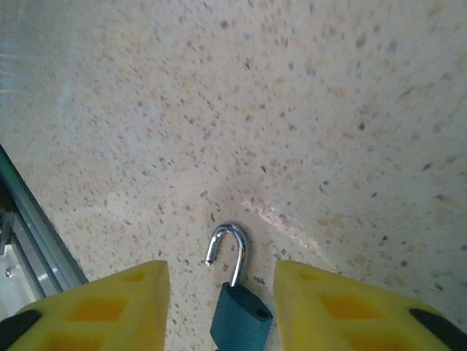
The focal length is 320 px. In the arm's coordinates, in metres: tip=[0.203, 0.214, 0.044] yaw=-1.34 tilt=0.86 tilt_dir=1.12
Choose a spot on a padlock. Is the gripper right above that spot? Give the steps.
Padlock: pixel (242, 322)
Spot straight below the gripper: (289, 250)
Gap right in the picture ≈ -0.016 m
Gap up in the picture ≈ -0.029 m
Picture right, in the arm's axes = (cos(yaw), sin(yaw)) = (cos(-1.34), sin(-1.34)) = (0.229, -0.973)
Picture up, in the arm's axes = (-sin(yaw), cos(yaw)) = (0.973, 0.229)
Move = gap right × picture right + gap up × picture up = -0.016 × (0.229, -0.973) + (-0.029) × (0.973, 0.229) = (-0.032, 0.009) m
Goal = tip + move = (0.203, 0.214) + (-0.032, 0.009) = (0.171, 0.223) m
Distance to move = √((-0.032)² + 0.009²) = 0.033 m
Lined up (within 0.02 m)? 0.033 ≥ 0.02, so no
